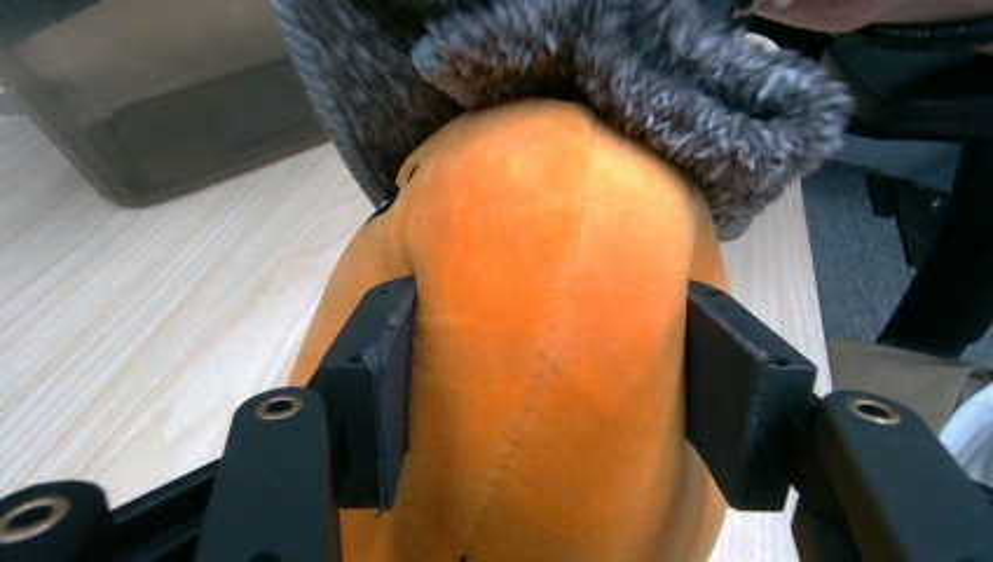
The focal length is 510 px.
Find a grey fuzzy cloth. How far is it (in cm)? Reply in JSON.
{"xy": [736, 108], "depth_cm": 10.1}
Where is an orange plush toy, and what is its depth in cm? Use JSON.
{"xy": [546, 228], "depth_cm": 8.2}
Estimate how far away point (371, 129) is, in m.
0.12
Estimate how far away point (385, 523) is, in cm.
7.9
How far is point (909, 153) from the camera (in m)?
1.29
